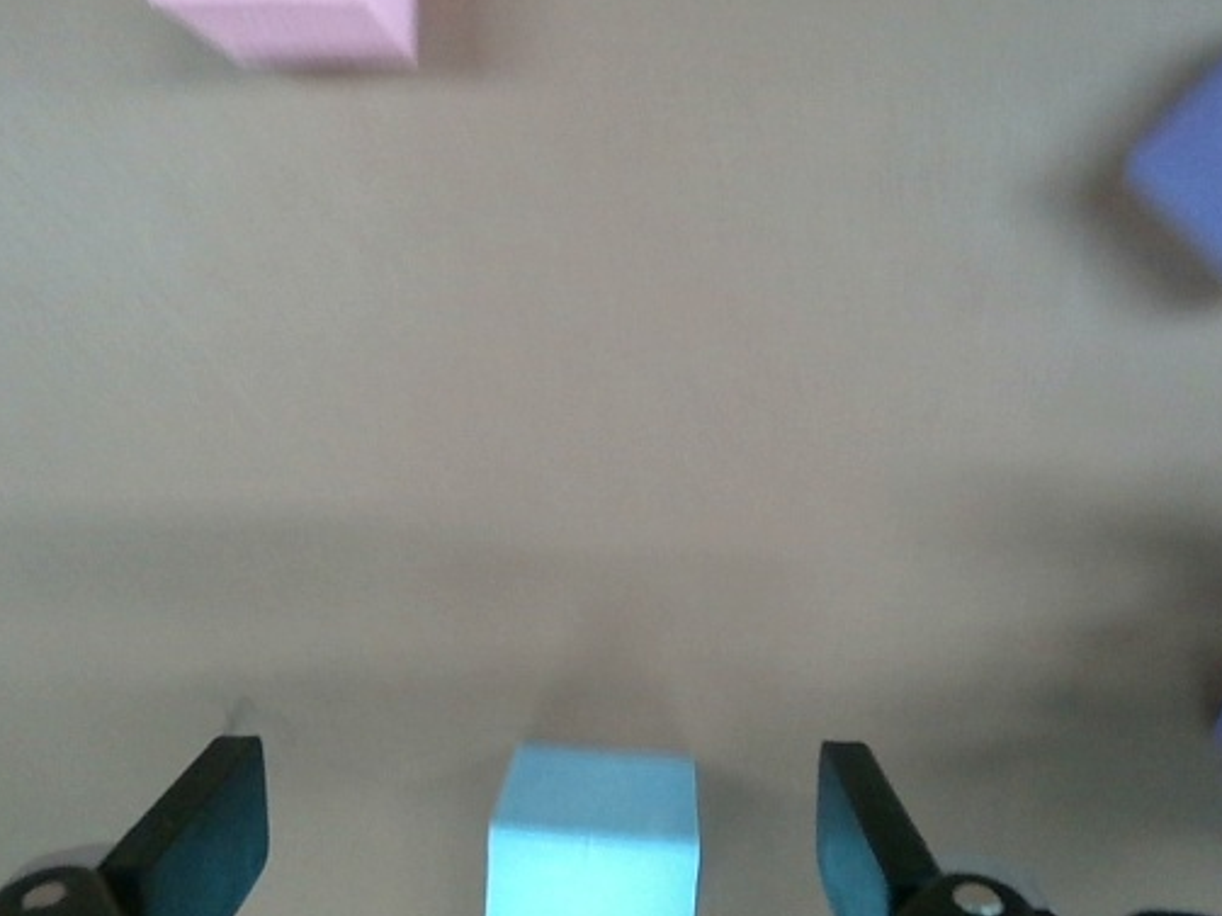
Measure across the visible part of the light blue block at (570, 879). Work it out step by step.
Real size ≈ 5.8 cm
Edge pixels: (489, 876), (695, 886)
Size in pixels = √((695 - 489)² + (886 - 876)²) = 206 px
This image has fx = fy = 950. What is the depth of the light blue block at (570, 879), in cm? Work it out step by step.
Depth = focal length × real size / size in pixels = 950 × 5.8 / 206 = 26.7 cm
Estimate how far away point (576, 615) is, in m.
0.316
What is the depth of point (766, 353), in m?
0.303
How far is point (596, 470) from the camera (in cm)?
31.1
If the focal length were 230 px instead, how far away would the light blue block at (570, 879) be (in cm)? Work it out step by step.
Depth = focal length × real size / size in pixels = 230 × 5.8 / 206 = 6.5 cm
